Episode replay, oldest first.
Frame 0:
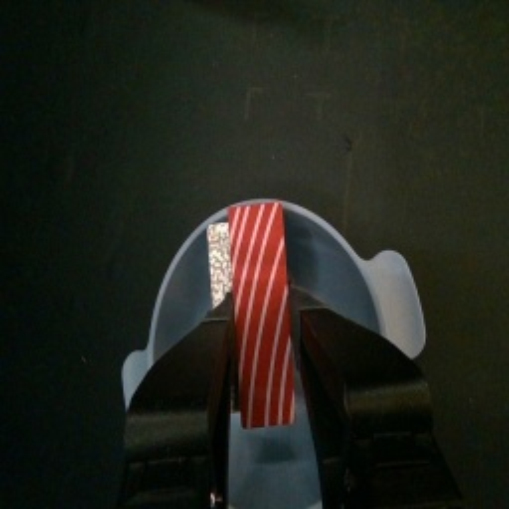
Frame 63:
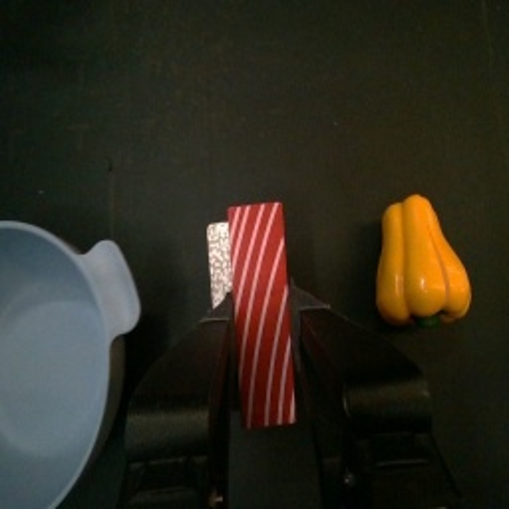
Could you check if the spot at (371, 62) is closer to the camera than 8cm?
no

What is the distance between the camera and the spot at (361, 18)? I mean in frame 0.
19.0cm

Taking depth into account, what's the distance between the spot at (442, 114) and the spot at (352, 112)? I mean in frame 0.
5.0cm

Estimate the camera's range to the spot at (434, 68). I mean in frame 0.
18.0cm

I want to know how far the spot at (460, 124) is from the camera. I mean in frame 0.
17.6cm

